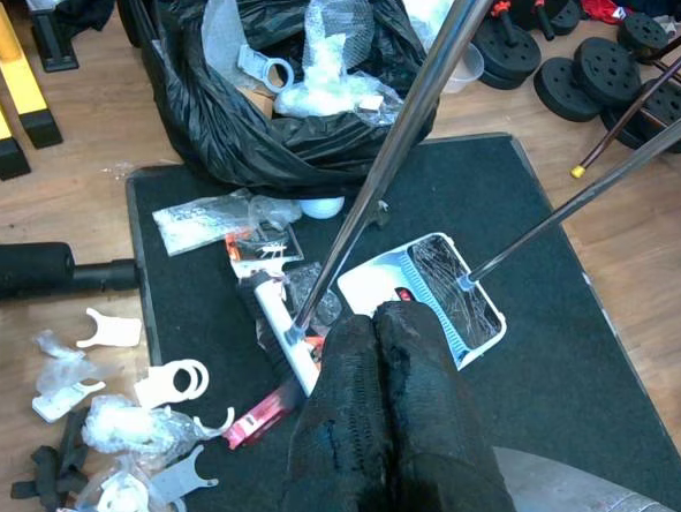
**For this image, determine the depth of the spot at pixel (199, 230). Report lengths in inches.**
32.2 in

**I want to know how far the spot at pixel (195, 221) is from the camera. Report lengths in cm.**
82.0 cm

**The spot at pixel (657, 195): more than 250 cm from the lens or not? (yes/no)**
No

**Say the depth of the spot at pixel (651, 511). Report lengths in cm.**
30.1 cm

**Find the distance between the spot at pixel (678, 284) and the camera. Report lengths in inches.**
41.8 in

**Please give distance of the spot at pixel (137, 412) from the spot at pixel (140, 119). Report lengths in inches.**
21.5 in

